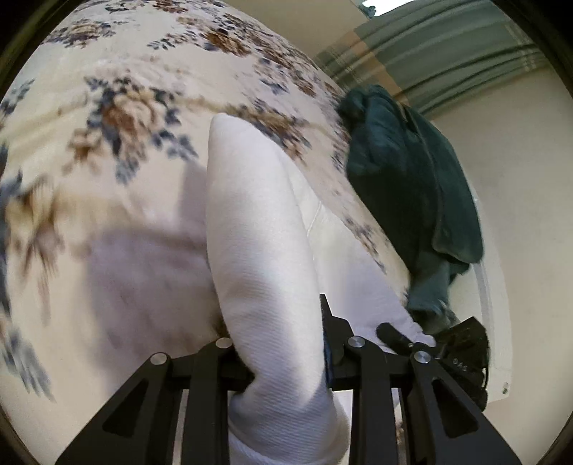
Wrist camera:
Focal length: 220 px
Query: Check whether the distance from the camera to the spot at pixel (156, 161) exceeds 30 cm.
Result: no
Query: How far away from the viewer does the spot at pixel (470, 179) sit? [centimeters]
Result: 102.2 cm
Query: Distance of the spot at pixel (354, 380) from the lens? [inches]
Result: 2.5 in
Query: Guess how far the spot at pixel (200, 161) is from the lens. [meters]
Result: 0.259 m
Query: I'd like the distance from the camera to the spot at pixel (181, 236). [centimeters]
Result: 21.6 cm
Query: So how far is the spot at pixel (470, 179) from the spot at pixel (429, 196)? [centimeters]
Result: 92.8 cm
